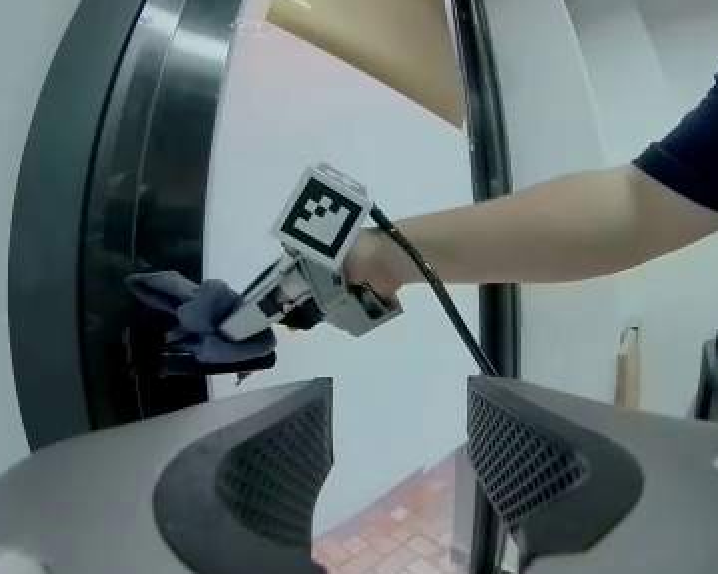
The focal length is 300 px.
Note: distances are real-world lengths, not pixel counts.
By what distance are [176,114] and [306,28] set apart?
0.917 feet

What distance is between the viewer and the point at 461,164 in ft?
2.334

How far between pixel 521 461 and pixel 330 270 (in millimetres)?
198

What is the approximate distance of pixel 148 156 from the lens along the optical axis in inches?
10.42

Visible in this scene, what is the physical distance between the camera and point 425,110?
1.989 ft

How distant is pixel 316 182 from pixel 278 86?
0.279m

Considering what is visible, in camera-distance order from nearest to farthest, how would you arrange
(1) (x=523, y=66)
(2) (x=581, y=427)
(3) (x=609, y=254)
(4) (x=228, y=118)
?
(2) (x=581, y=427) < (3) (x=609, y=254) < (4) (x=228, y=118) < (1) (x=523, y=66)

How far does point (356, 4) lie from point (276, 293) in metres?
0.584

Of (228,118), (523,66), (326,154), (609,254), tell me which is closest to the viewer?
(609,254)

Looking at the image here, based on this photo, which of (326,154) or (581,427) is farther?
(326,154)

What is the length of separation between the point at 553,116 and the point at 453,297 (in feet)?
1.991

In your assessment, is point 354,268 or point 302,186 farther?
point 354,268

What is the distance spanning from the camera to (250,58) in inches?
13.64

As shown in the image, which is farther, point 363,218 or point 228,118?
point 228,118

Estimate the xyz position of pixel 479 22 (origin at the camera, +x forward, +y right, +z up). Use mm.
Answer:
(731, 393, 889)

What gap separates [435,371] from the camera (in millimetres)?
649

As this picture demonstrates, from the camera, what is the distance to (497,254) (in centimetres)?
24.8

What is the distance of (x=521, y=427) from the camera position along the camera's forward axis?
82 mm

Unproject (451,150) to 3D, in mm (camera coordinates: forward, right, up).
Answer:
(680, 230, 342)

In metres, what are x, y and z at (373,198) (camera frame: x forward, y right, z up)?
(0.516, 0.025, 0.157)

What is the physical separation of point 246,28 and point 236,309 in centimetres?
39.6

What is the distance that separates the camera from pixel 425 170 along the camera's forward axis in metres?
0.610

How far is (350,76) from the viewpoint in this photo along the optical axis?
46.3cm
